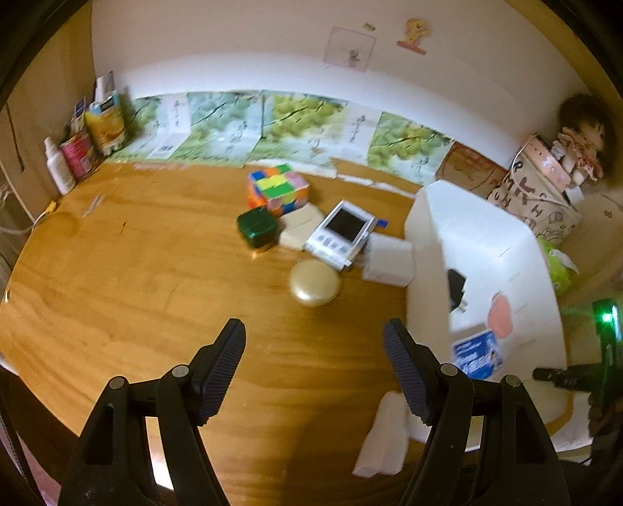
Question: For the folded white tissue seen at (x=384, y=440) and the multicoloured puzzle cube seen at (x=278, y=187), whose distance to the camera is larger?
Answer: multicoloured puzzle cube

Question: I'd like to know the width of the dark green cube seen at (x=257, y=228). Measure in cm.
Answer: 4.0

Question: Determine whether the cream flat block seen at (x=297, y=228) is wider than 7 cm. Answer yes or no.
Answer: No.

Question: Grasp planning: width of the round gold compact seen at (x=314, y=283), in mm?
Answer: 53

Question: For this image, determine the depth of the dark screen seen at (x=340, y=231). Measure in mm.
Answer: 277

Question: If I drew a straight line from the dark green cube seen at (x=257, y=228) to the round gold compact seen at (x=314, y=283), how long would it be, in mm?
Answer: 81

